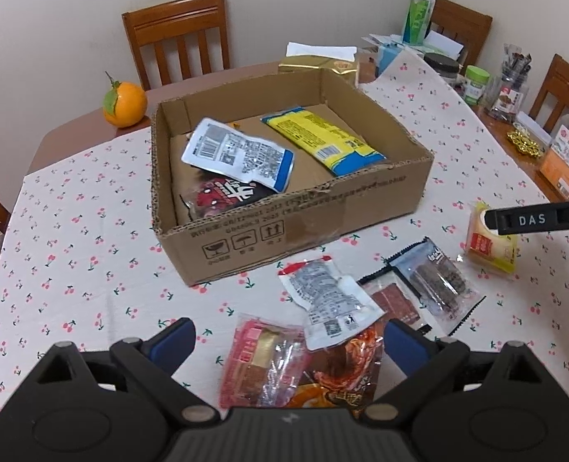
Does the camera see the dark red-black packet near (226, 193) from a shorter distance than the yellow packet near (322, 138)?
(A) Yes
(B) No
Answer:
(A)
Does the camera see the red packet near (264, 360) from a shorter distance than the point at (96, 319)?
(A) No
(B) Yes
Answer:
(B)
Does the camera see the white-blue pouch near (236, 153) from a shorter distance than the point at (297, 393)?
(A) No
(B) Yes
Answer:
(A)
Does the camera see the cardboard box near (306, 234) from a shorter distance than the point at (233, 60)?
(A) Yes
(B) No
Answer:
(A)
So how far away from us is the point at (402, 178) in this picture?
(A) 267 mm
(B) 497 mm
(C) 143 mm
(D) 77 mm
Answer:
(A)
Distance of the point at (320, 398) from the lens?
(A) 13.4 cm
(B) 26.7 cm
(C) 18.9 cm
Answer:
(C)
